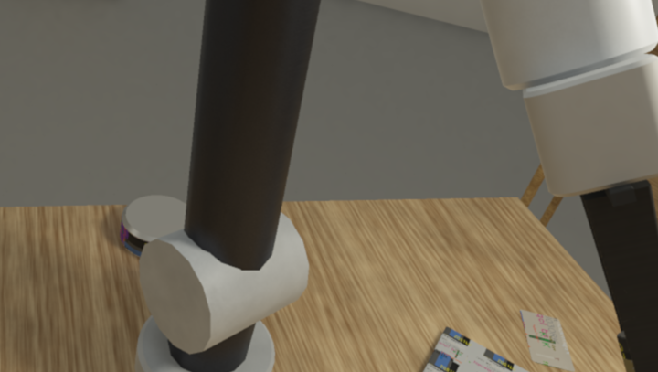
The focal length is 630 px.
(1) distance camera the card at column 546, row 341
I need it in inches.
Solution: 30.3
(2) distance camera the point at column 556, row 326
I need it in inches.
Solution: 31.4
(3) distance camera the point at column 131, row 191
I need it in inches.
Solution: 70.5
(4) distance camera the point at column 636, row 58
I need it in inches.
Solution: 9.7
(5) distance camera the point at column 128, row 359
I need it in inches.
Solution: 23.3
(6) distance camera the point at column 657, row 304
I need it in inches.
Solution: 10.6
